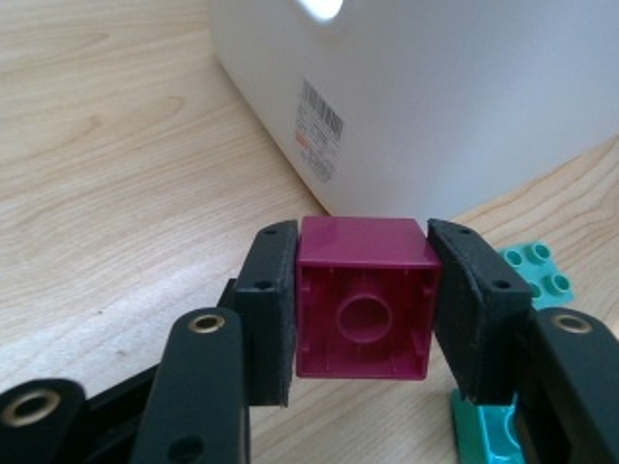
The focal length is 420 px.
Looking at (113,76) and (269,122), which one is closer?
(269,122)

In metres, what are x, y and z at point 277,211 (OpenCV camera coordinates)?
(-0.014, -0.009, 0.193)

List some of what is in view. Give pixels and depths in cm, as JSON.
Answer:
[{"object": "barcode label", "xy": [318, 128], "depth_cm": 15.4}]

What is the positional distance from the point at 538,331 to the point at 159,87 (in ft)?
0.702

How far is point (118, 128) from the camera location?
8.01 inches

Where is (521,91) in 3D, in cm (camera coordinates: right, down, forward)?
(6.0, -4.0, 11.6)

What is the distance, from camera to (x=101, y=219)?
0.177 m

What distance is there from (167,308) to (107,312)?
0.021 m

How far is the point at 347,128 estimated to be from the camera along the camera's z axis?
0.139 meters

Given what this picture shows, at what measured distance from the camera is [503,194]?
8.67 inches

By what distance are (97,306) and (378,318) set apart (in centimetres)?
11.5

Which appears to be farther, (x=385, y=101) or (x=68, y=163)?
(x=68, y=163)

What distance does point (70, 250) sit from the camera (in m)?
0.168

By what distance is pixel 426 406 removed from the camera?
157 millimetres

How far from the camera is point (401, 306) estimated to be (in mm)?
93

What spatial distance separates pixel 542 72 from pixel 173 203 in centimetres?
14.8

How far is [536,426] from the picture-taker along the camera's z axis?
65mm

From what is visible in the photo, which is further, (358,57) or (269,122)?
(269,122)
